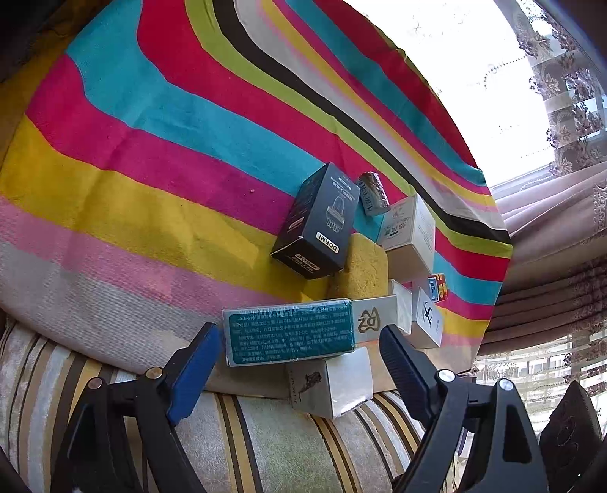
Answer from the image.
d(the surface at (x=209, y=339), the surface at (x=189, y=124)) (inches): 6.3
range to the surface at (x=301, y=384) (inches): 5.3
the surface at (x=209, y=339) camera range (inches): 3.8
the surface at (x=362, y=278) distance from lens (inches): 7.0
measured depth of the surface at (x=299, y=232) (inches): 5.7
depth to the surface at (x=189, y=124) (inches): 5.8
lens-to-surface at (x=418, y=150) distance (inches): 19.2
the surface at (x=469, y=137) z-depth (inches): 19.3
